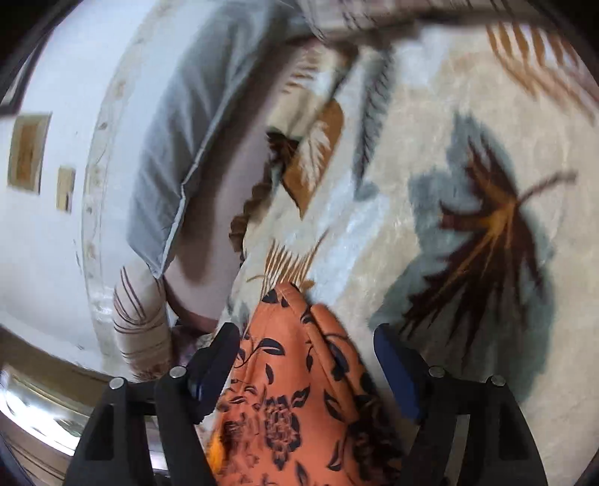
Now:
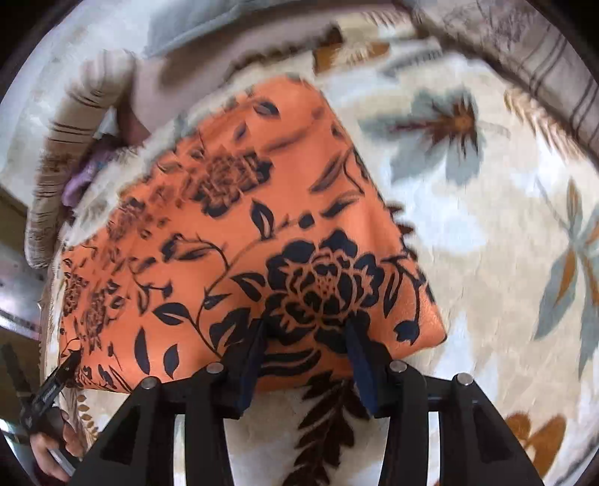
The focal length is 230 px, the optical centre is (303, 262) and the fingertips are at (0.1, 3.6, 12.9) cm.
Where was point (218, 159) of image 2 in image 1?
[271, 400]
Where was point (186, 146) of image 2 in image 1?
[241, 379]
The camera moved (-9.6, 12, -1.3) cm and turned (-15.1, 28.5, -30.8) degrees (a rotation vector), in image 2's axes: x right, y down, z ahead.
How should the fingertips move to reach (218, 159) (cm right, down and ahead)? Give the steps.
In image 1: (271, 400)
Lens distortion: noticeable, but triangulation still works here
With the camera's turn undone = (271, 400) rotated by (15.1, -28.5, 30.8) degrees = (81, 282)
Shift in x = 81 − 218 = -137 px
Pixels from centre = 81 − 303 = -222 px
Depth = (focal length × move right − pixels from centre × move ahead) ÷ shift = (230 × (-9.6) − (-222) × (-1.3)) ÷ (-137) = (-2208 − 288.6) ÷ (-137) = -2496.6 ÷ (-137) = 18.2 cm
Right of the camera ≈ -7.7 cm
Down from the camera ≈ -9.3 cm
From the fingertips = (right, down, depth) − fingertips = (-7.7, -9.3, 18.2) − (0.1, 3.6, 12.9) = (-7.8, -12.9, 5.3) cm
Would the fingertips close on that exact spot? no
